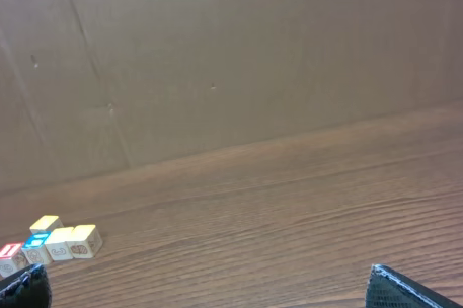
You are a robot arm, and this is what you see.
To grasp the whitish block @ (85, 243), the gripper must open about 4.2 centimeters.
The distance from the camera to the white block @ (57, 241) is 41.4 centimeters.
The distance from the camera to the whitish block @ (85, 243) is 40.9 centimeters.
